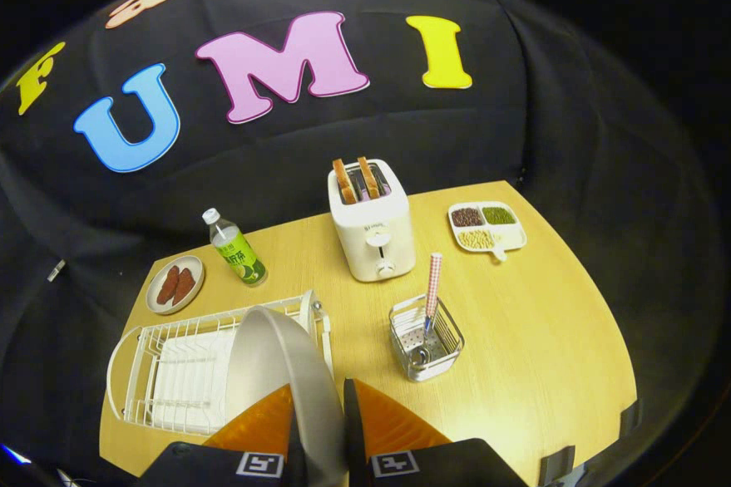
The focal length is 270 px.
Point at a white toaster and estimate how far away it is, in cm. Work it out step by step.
Position in the image: (372, 220)
Edge pixels: (335, 227), (409, 212)
Size in pixels = sqrt((409 - 335)^2 + (227 - 212)^2) = 76 px
Physical size: about 11.2 cm
Distance from the camera = focal length * physical size / size in pixels = 270 * 11.2 / 76 = 39.8 cm
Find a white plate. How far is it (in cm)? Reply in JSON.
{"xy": [187, 262], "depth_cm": 69.0}
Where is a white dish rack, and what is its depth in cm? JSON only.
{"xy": [176, 381], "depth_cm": 43.5}
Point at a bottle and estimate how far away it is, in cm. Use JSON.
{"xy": [224, 235], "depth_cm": 46.9}
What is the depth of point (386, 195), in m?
0.418
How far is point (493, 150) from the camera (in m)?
0.667
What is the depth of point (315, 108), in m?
0.531
